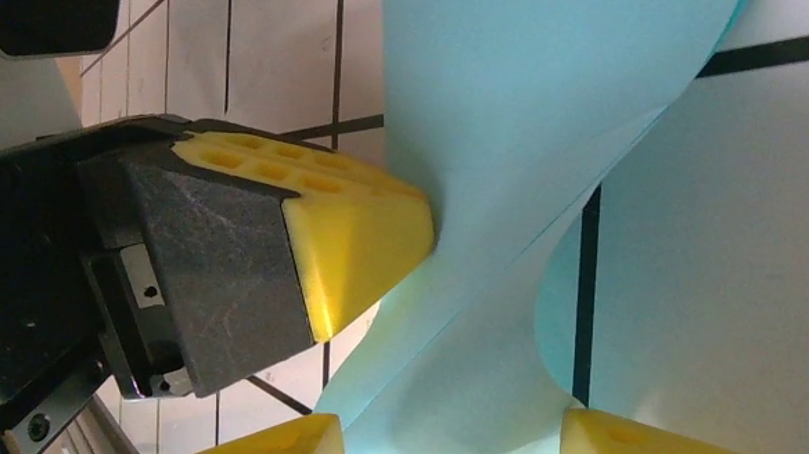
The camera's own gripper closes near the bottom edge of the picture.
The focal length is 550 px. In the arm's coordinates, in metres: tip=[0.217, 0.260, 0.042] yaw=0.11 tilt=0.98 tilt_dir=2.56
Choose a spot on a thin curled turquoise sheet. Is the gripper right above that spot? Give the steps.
Thin curled turquoise sheet: pixel (550, 25)
Where the gripper would land: (554, 412)
Gap right in the picture ≈ 0.002 m
Gap up in the picture ≈ 0.081 m
Picture right, in the arm's axes = (cos(yaw), sin(yaw)) = (cos(0.11), sin(0.11)) = (0.994, 0.110)
Picture up, in the arm's axes = (-sin(yaw), cos(yaw)) = (-0.110, 0.994)
Move = gap right · picture right + gap up · picture up = 0.002 · (0.994, 0.110) + 0.081 · (-0.110, 0.994) = (-0.007, 0.081) m
Goal = tip + move = (0.217, 0.260) + (-0.007, 0.081) = (0.210, 0.341) m
Distance to move = √((-0.007)² + 0.081²) = 0.081 m
Lined up (within 0.02 m)? 0.081 ≥ 0.02, so no
